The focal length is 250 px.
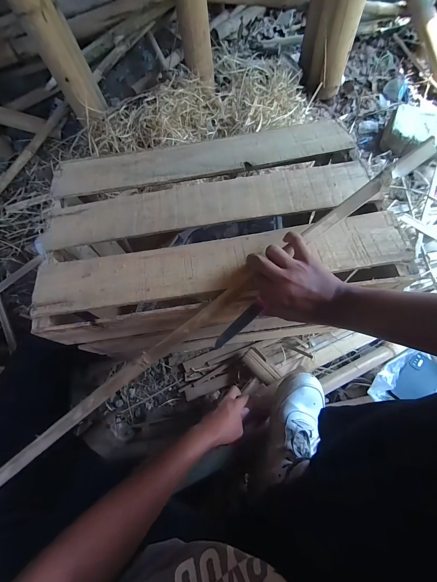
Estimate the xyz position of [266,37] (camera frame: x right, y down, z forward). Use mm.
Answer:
(242, -1280, 1249)

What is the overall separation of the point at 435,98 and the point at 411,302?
135.0 centimetres

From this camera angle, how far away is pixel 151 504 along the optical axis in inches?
14.18

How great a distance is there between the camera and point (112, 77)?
117.9 centimetres

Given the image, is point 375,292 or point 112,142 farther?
point 112,142

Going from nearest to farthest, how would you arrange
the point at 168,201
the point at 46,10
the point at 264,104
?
the point at 168,201
the point at 46,10
the point at 264,104

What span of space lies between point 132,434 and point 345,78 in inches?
61.87

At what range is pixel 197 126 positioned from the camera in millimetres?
894

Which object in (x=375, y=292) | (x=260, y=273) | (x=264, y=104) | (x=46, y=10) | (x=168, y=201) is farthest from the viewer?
(x=264, y=104)

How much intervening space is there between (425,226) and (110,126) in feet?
3.537

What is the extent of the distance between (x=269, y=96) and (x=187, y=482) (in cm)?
119.9

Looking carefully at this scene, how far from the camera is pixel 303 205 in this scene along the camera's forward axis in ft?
1.384

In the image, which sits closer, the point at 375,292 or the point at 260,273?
the point at 375,292

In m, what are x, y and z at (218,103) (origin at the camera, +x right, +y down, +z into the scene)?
(-0.001, -0.712, 0.938)

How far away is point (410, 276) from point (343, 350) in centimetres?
35.9

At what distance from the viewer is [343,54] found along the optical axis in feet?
3.057

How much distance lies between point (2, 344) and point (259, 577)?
2.801 feet

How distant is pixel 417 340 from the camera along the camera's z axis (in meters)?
0.256

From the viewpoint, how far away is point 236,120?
903 millimetres

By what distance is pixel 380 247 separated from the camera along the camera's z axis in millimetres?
379

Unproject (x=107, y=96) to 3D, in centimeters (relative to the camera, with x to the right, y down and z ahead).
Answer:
(-51.8, -90.9, 115.4)

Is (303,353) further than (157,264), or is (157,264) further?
(303,353)

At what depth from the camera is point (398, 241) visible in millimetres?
382
